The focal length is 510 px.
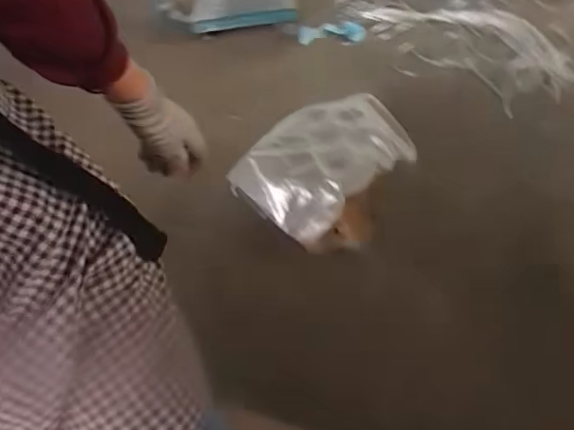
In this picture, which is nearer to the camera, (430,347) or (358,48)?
(430,347)

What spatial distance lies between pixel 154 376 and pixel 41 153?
214mm

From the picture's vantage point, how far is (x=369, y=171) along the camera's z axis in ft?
3.682

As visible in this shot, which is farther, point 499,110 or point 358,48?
point 358,48

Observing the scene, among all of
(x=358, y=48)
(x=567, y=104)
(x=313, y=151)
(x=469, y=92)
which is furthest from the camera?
(x=358, y=48)

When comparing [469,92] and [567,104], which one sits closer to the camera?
[567,104]

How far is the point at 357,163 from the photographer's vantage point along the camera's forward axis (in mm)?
1144

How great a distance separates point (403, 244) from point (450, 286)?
194mm

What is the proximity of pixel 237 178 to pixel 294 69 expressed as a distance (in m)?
0.735

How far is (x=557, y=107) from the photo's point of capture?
1.406 metres

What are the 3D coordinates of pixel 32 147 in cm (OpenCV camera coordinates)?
(-20.8, -5.7, 44.4)

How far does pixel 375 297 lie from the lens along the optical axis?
1.597 m

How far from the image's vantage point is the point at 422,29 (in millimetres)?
1783

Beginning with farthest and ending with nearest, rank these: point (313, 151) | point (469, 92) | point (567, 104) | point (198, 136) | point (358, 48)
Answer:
point (358, 48) → point (469, 92) → point (567, 104) → point (313, 151) → point (198, 136)

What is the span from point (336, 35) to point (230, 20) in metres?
0.395

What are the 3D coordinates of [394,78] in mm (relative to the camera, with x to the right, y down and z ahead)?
(366, -463, 1667)

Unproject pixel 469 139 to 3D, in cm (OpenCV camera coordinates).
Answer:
(55.7, -23.0, 148.5)

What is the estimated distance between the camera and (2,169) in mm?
417

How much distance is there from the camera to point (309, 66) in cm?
176.0

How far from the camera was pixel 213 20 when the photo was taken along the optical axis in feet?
6.174

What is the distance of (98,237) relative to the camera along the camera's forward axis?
47.0 centimetres

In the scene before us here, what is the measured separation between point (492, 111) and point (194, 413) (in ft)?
4.320

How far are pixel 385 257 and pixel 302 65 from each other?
2.414ft
